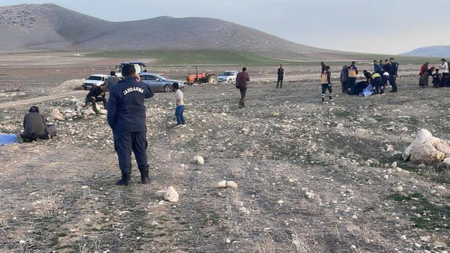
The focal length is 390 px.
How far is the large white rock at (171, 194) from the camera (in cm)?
552.3
